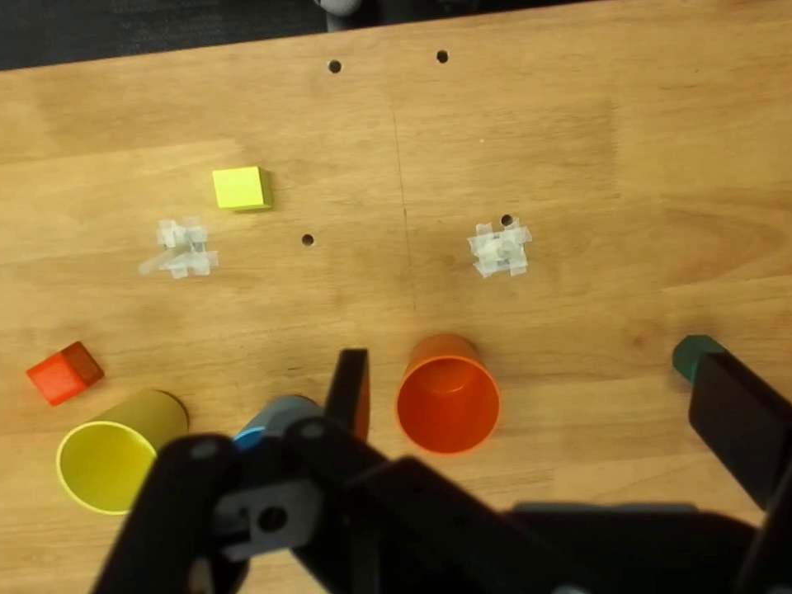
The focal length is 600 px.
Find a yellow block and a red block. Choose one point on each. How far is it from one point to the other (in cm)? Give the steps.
Yellow block: at (238, 187), depth ≈ 45.1 cm
Red block: at (59, 377), depth ≈ 49.0 cm
Difference in the image plane ≈ 21.4 cm
Depth difference = 49.0 - 45.1 = 3.9 cm
Distance = √(difference in the image plane² + depth difference²) = √(21.4² + 3.9²) = 21.8 cm
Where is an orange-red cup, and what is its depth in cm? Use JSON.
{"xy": [449, 413], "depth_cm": 49.4}
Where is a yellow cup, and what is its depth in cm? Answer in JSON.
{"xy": [106, 465], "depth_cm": 49.3}
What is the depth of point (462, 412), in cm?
48.9
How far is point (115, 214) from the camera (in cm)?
48.5
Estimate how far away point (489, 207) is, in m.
0.478
